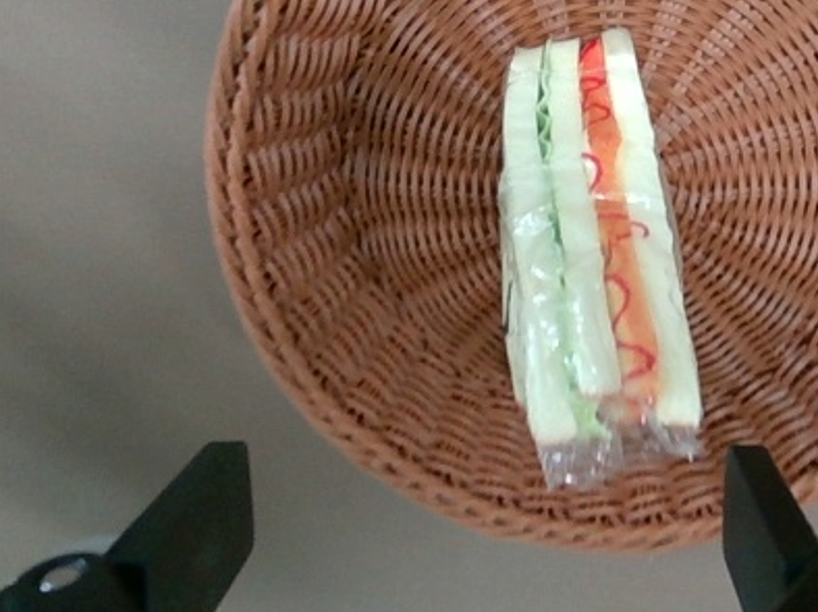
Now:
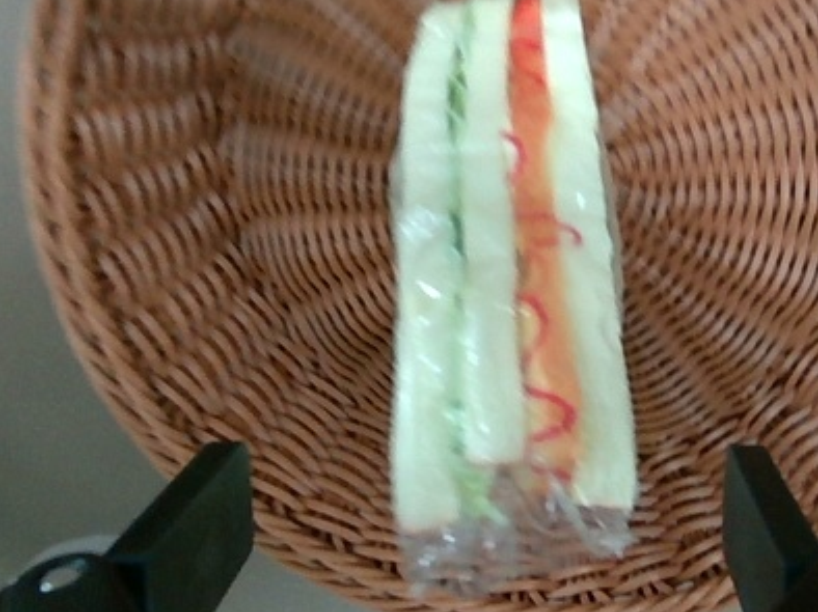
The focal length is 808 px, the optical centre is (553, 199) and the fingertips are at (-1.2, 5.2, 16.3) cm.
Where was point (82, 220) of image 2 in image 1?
[254, 234]
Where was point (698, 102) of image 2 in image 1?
[729, 117]
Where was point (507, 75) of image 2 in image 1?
[582, 107]
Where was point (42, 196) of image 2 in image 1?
[224, 216]
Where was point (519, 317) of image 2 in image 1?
[608, 291]
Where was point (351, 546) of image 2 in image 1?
[465, 484]
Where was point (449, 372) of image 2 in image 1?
[561, 333]
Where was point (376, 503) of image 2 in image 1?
[482, 450]
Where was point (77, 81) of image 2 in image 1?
[250, 127]
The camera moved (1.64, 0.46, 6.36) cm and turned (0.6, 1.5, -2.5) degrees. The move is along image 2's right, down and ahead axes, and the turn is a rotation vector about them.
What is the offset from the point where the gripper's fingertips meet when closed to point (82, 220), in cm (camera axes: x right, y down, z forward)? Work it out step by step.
Match in image 1: (254, 234)
Lens distortion: small
With the camera's turn undone = (254, 234) rotated by (-0.6, -1.5, 2.5) degrees = (228, 229)
Disparity in x = 228 − 82 = 146 px
Pixels from centre = 228 − 553 = -325 px
Depth = (focal length × move right − pixels from centre × move ahead) / disparity = (808 × 1.64 − (-325) × 6.36) / 146 = (1325.12 − (-2067)) / 146 = 3392.12 / 146 = 23.2 cm
Right of the camera = (x − centre x) × depth / focal length = (82 − 553) × 23.2 / 808 = -13.5 cm
Down from the camera = (y − centre y) × depth / focal length = (220 − 199) × 23.2 / 808 = 0.6 cm
Offset = (right, down, depth) − fingertips = (-13.5, 0.6, 23.2) − (-1.2, 5.2, 16.3) = (-12.3, -4.6, 6.9) cm
Is that point where the fingertips would close? no
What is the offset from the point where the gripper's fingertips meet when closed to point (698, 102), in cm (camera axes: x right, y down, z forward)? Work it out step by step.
Match in image 1: (729, 117)
Lens distortion: small
With the camera's turn undone = (729, 117) rotated by (-0.6, -1.5, 2.5) degrees = (710, 133)
Disparity in y = 133 − 102 = 31 px
Pixels from centre = 133 − 199 = -66 px
Depth = (focal length × move down − pixels from centre × move ahead) / disparity = (808 × 0.46 − (-66) × 6.36) / 31 = (371.68 − (-419.76)) / 31 = 791.44 / 31 = 25.5 cm
Right of the camera = (x − centre x) × depth / focal length = (698 − 553) × 25.5 / 808 = 4.6 cm
Down from the camera = (y − centre y) × depth / focal length = (102 − 199) × 25.5 / 808 = -3.1 cm
Offset = (right, down, depth) − fingertips = (4.6, -3.1, 25.5) − (-1.2, 5.2, 16.3) = (5.8, -8.3, 9.2) cm
Is that point where the fingertips would close? no
